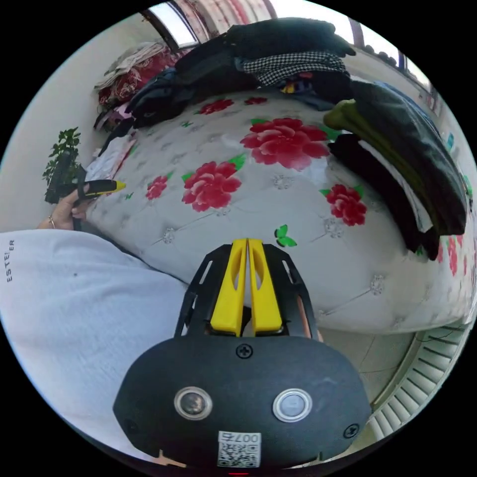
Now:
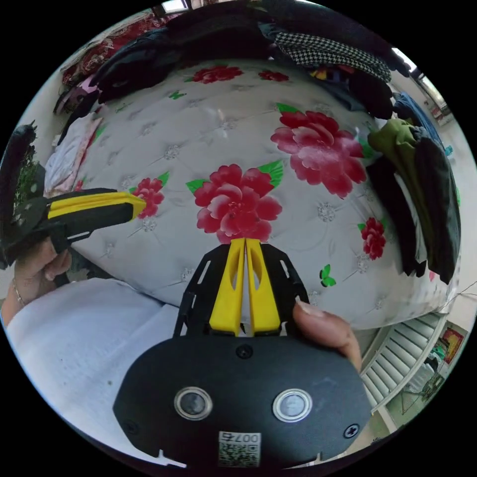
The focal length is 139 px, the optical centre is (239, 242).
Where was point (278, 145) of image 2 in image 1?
[245, 145]
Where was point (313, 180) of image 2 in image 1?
[269, 162]
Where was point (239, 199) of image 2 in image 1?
[211, 181]
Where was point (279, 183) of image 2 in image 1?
[241, 167]
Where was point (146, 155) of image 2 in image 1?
[162, 163]
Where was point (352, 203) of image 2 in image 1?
[311, 174]
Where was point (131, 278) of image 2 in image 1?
[133, 241]
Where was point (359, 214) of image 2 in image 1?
[321, 182]
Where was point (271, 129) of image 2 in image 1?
[242, 136]
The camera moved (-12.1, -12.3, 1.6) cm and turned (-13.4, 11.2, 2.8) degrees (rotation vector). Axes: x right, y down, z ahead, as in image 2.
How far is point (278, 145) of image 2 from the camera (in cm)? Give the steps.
In image 1: (245, 145)
Lens distortion: too large to triangulate
Estimated depth ≈ 21.1 cm
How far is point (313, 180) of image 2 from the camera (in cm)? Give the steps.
In image 1: (269, 162)
Lens distortion: too large to triangulate
Estimated depth ≈ 20.9 cm
